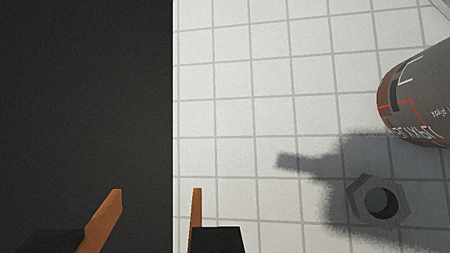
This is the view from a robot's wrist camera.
**Question:** What's the approach-axis offset to pixel x=183, y=0 from the fingertips?
**Answer:** Roughly 11.0 cm ahead of the tips.

**Question:** To grab pixel x=380, y=215, do I steer left or right?
**Answer:** Looks like right.

**Question:** left or right to line up w/ the nut?
**Answer:** Easy: right.

**Question:** Please give the horizontal and the vertical move that line up the jaws with pixel x=183, y=0.
**Answer:** 0.3 cm right and 10.3 cm up should do it.

**Question:** Test item: indicate whether pixel x=336, y=194 is located left or right of the gripper.
**Answer:** Right for pixel x=336, y=194.

**Question:** How much farther forward along the gripper's axis is the nut than the fingertips?
**Answer:** Close to 4.1 cm.

